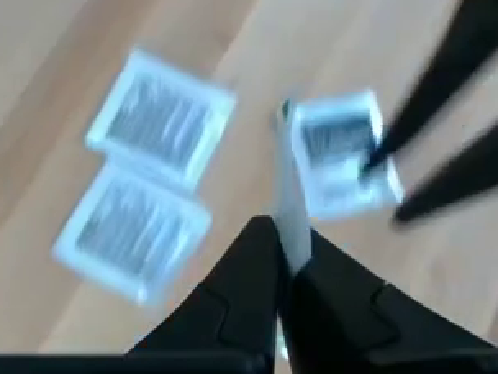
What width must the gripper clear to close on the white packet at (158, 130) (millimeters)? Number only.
57
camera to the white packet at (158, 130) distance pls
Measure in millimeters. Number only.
255
